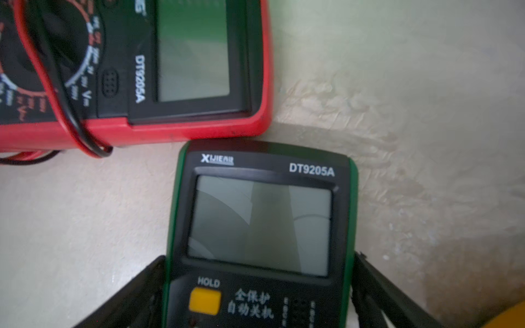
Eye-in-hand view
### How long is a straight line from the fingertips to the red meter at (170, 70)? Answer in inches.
3.9 in.

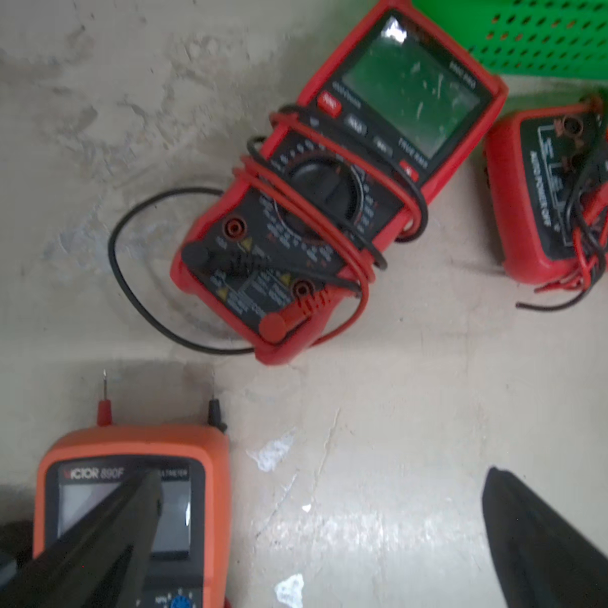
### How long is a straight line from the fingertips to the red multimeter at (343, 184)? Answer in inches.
4.4 in.

